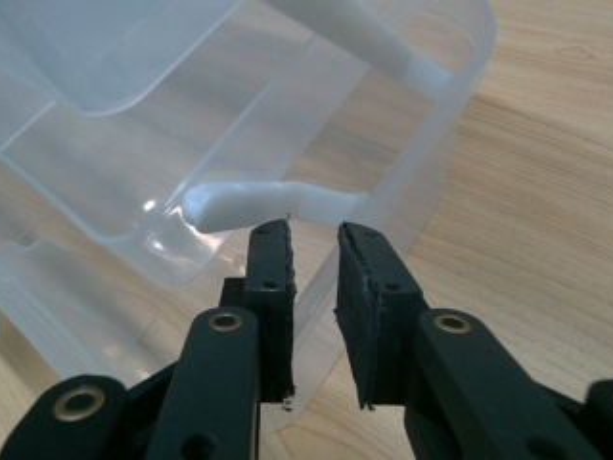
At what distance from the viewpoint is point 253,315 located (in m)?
0.073

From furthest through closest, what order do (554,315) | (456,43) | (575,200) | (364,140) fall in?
1. (456,43)
2. (364,140)
3. (575,200)
4. (554,315)

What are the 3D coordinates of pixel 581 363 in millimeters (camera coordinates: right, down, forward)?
(116, 57, 184)

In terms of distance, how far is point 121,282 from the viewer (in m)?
0.234

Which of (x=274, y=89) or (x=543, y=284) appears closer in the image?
(x=543, y=284)

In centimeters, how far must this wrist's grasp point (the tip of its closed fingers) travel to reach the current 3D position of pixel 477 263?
13.1

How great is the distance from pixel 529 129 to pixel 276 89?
0.532ft

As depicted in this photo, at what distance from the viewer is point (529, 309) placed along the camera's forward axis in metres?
0.198

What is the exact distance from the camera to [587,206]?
0.220 metres

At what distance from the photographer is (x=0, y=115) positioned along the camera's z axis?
0.335 meters

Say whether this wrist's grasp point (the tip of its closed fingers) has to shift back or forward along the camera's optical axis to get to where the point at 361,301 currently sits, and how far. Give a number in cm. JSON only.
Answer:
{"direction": "back", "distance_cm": 3.0}

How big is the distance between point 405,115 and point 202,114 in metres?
0.138

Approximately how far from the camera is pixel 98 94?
0.991 ft

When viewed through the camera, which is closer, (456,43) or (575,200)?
(575,200)

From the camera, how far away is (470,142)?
0.250 m

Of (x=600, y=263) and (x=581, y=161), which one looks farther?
(x=581, y=161)

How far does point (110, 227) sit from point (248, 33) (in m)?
0.189

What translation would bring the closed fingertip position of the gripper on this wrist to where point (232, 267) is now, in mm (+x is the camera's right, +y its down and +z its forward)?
(-42, 14, 116)

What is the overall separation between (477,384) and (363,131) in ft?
0.739

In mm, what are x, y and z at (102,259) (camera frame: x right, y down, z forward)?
(-124, 18, 244)

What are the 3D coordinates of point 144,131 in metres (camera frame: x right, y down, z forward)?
(-0.116, -0.071, 0.291)

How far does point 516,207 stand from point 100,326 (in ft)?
0.759

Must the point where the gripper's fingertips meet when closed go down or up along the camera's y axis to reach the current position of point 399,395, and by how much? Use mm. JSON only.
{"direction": "down", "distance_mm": 25}

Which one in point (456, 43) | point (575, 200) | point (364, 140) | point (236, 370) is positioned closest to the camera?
point (236, 370)

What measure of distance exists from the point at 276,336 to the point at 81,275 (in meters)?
0.208

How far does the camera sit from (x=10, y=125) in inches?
12.84

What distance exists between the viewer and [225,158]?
0.877 ft
